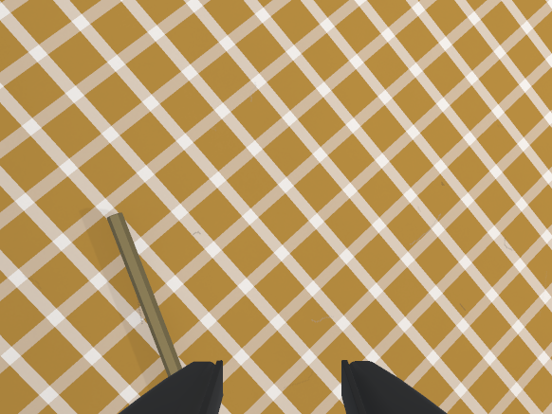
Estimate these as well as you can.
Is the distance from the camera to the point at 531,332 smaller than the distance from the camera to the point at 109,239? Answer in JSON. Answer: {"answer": false}
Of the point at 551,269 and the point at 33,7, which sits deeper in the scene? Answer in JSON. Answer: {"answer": "point at 551,269"}
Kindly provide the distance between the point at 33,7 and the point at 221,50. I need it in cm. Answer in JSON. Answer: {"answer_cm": 6.3}
